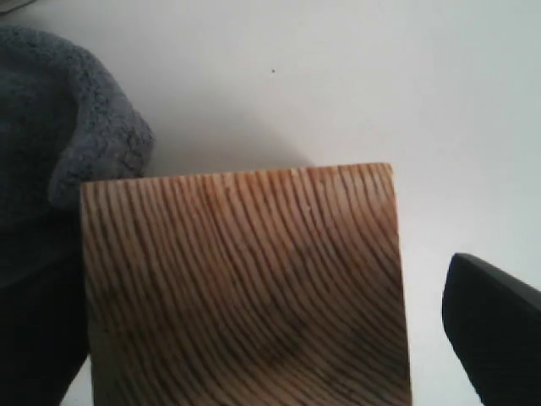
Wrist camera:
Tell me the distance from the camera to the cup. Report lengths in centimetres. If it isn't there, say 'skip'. skip
Measure the towel seen at [58, 127] to the spot at pixel [478, 180], straight line. Report lengths in centimetres. If it isn't there, say 'skip'. 18.3 cm
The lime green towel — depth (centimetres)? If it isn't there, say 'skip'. skip
I want to know how far the spot at pixel [103, 279] is from the camera. Report lengths in centimetres. 10.0 cm
From the camera's point of view, is the spot at pixel [269, 221] or the spot at pixel [143, 63] farther away? the spot at pixel [143, 63]
